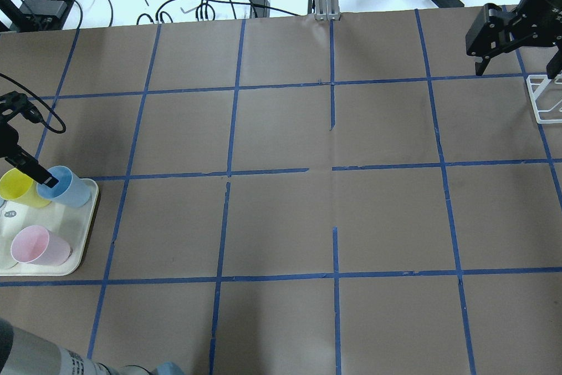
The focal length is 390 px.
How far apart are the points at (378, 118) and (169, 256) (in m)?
0.56
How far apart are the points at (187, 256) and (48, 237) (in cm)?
27.5
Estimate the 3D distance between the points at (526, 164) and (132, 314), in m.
0.89
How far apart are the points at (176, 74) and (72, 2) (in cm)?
57.3
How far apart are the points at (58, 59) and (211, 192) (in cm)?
63.4
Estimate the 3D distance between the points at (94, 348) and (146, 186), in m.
0.34
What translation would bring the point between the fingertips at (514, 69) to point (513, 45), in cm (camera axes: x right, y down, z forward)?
-3.5, -0.9, -6.8
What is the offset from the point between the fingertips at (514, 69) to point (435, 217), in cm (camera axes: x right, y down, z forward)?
-1.4, 22.9, 31.5
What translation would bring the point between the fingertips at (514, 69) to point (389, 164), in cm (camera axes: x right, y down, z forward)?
-10.3, 11.5, 36.7
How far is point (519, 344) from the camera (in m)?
0.72
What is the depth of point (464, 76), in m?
0.97
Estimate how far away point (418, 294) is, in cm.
76.6
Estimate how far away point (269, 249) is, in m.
0.82
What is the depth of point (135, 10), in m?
1.24
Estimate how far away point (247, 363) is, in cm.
72.8
